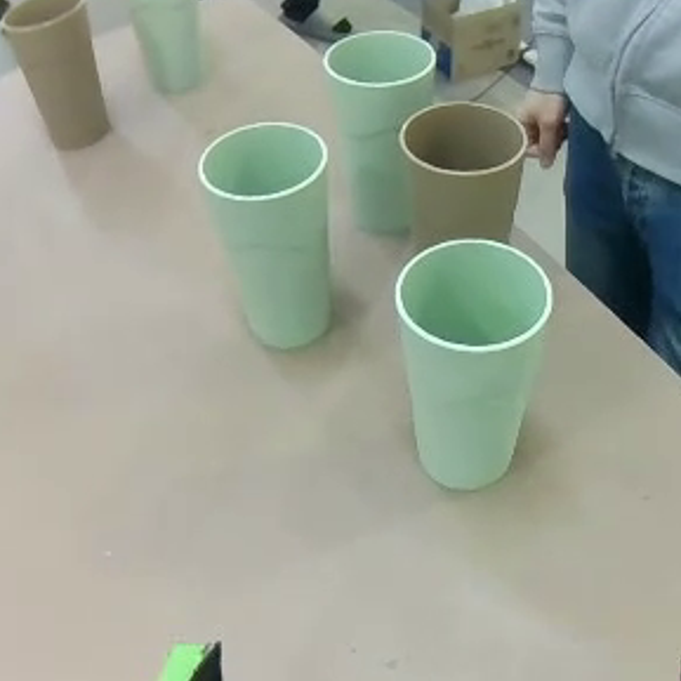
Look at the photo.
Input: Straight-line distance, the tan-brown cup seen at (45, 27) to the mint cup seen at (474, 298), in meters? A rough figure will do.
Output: 0.52 m.
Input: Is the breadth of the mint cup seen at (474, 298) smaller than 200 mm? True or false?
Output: True.
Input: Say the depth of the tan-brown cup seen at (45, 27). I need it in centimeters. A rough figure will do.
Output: 71 cm.
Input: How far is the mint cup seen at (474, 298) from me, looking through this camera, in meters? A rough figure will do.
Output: 0.52 m.
